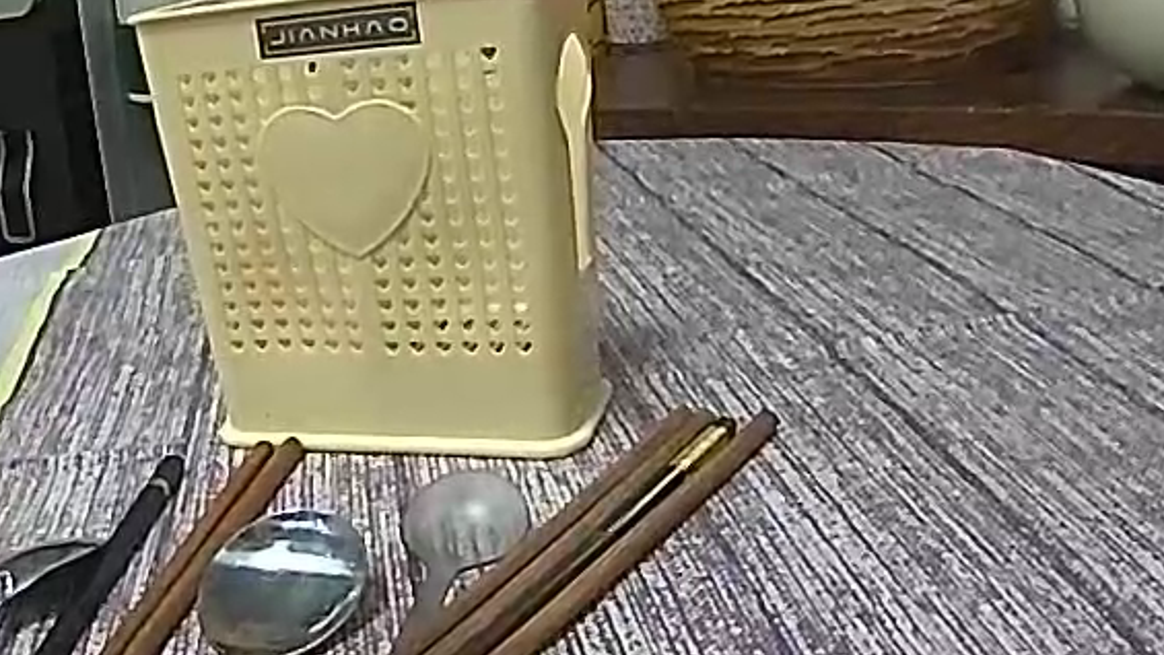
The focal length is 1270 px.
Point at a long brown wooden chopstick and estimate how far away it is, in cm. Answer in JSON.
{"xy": [720, 464], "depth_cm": 37.6}
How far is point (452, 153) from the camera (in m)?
0.379
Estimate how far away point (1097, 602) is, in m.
0.280
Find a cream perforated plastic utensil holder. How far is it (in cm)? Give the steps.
Position in the image: (378, 149)
Opposite edges: (187, 241), (589, 203)
Size in pixels = √((589 - 187)² + (241 - 203)²) = 404 px
Actual size ≈ 13.4 cm
Distance from the camera = focal length × actual size / size in pixels = 1270 × 13.4 / 404 = 42.1 cm
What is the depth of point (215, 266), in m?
0.425
